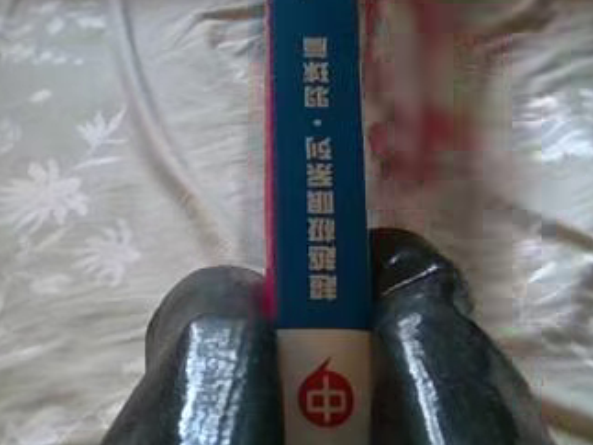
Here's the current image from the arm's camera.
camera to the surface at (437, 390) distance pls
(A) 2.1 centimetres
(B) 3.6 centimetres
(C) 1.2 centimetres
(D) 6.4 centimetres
(D) 6.4 centimetres

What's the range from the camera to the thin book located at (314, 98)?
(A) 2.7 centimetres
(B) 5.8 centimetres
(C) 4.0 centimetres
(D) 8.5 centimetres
(D) 8.5 centimetres

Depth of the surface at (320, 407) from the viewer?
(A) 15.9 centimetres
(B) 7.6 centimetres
(B) 7.6 centimetres

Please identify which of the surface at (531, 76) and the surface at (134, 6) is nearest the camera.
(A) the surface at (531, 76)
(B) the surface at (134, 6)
(A) the surface at (531, 76)

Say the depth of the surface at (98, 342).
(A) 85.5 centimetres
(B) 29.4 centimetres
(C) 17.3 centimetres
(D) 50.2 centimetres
(D) 50.2 centimetres

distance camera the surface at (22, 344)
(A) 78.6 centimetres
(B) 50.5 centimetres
(B) 50.5 centimetres

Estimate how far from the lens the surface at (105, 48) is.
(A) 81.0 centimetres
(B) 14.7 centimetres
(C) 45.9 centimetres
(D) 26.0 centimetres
(A) 81.0 centimetres

